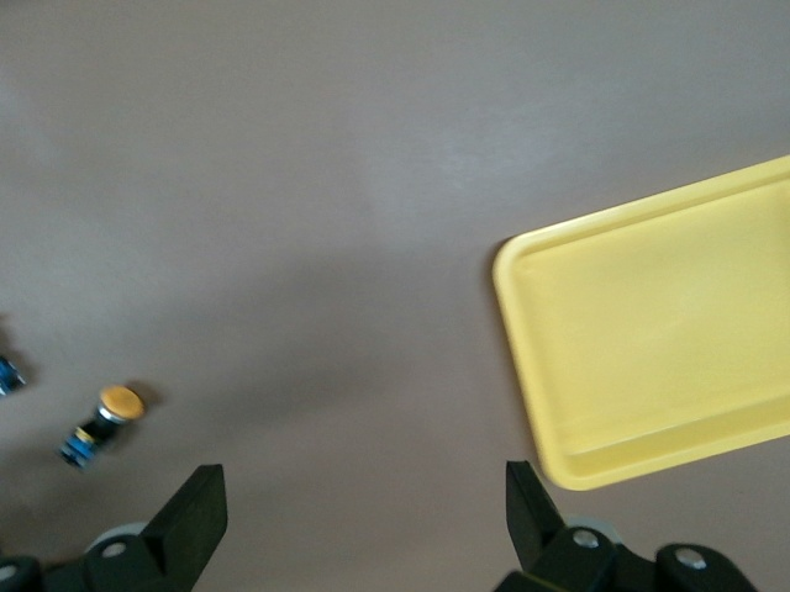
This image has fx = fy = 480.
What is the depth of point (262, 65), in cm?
43.2
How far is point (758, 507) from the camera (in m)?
0.506
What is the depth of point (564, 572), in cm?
9.3
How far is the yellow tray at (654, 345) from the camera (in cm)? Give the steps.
Actual size: about 26.3 cm
Edge pixels: (635, 201), (705, 457)
Apparent size = sqrt((705 - 635)^2 + (457 - 201)^2) = 265 px
Depth = focal length * actual size / apparent size = 480 * 26.3 / 265 = 47.6 cm
